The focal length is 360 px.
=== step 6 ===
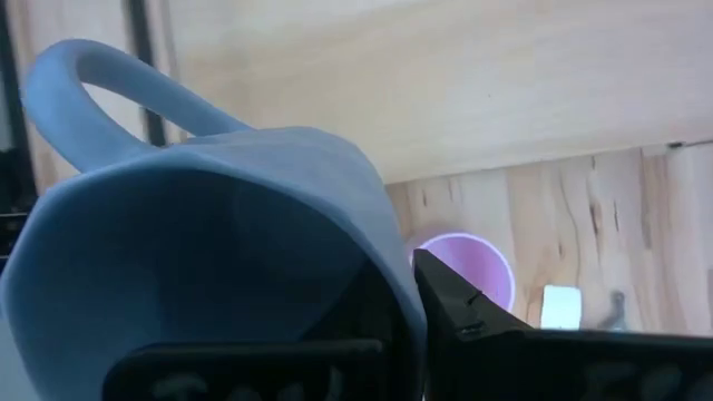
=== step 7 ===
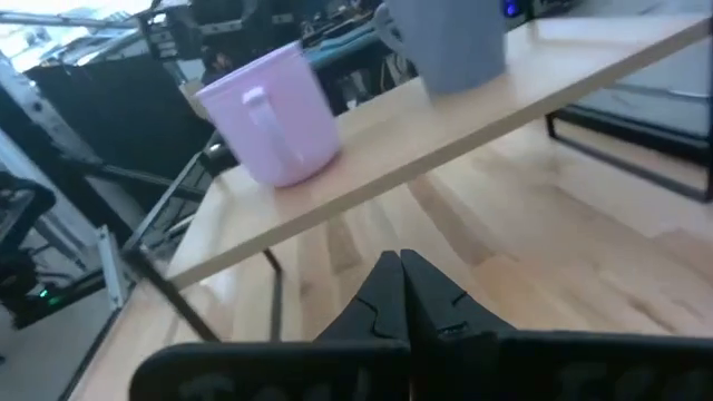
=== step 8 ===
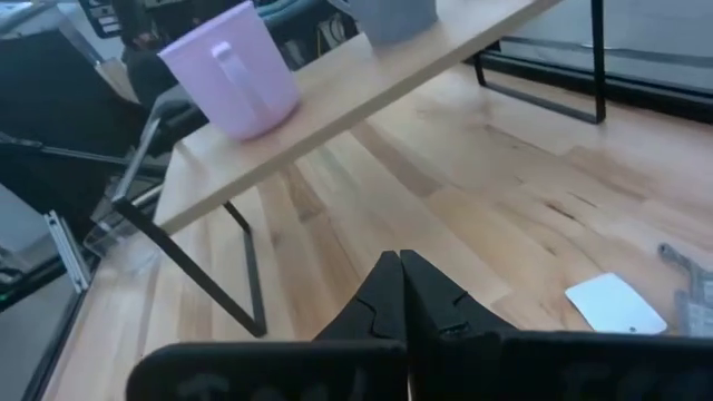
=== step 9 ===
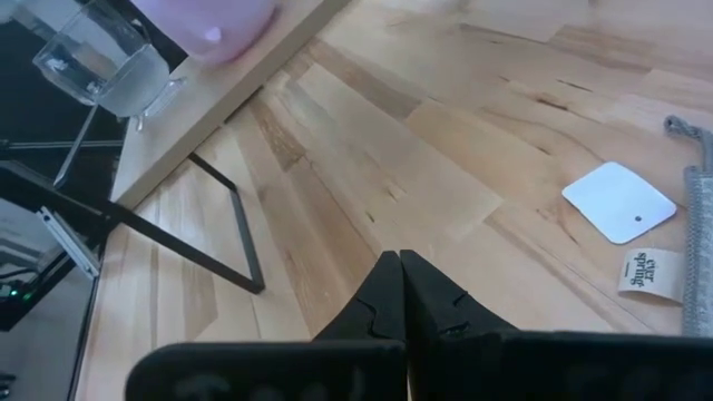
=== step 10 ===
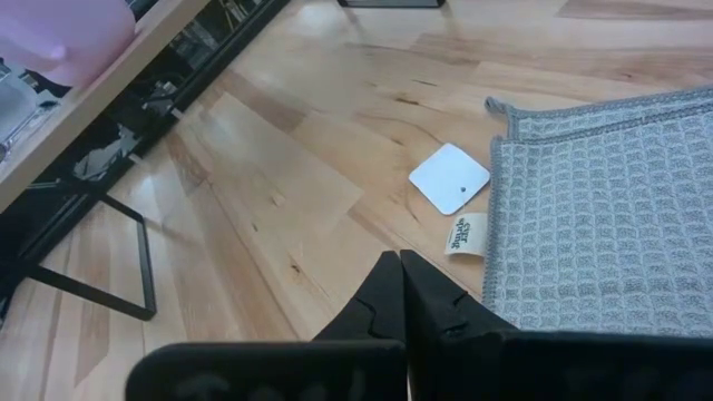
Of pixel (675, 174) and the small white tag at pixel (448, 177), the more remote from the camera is the small white tag at pixel (448, 177).
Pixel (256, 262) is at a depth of 0.29 metres.
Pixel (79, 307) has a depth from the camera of 0.43 metres.
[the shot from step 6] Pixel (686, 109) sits 0.21 metres from the camera.
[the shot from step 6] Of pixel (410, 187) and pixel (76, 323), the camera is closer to pixel (76, 323).
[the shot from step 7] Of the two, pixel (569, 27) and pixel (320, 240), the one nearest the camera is pixel (569, 27).
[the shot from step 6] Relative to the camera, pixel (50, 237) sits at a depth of 0.07 metres.
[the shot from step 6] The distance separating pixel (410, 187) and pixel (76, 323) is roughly 0.31 metres.
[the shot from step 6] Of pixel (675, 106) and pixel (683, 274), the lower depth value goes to pixel (675, 106).
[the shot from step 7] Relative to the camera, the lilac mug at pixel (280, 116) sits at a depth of 0.25 metres.
